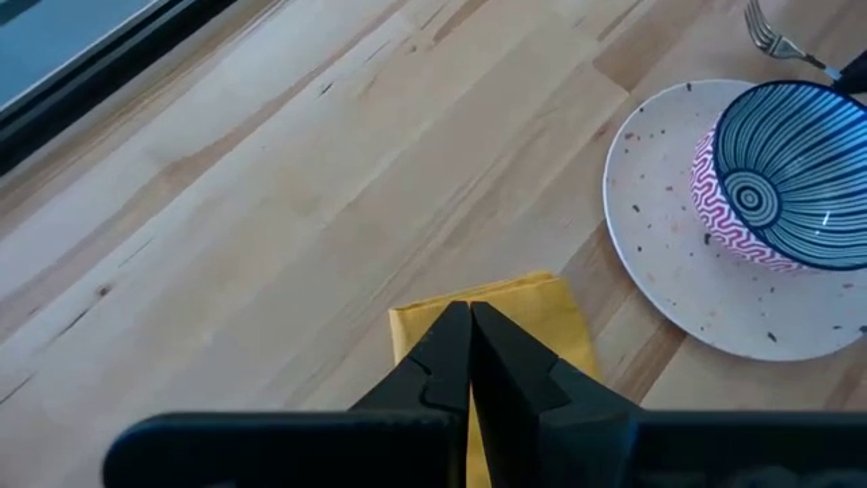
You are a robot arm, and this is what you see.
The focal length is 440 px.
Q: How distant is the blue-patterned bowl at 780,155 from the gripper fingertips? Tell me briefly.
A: 0.310m away.
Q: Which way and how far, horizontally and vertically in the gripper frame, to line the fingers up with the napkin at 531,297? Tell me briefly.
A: You'd move 0.047m to the right and 0.064m down.
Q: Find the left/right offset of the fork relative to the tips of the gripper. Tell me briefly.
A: Roughly 0.259m to the right.
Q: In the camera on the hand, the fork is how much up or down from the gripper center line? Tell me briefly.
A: Should be 0.095m up.
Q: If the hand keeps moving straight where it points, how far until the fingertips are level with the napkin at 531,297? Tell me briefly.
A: 0.146m in the pointing direction.
